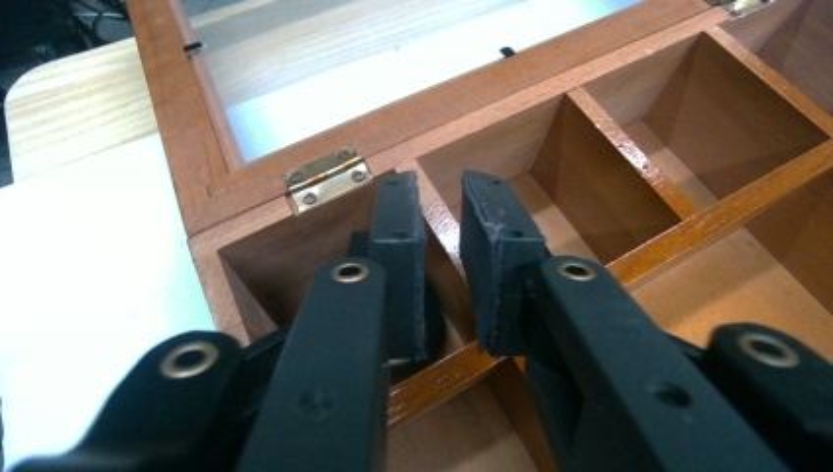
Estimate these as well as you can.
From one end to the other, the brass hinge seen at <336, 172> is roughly 1 in.
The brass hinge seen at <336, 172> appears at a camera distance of 5 in.
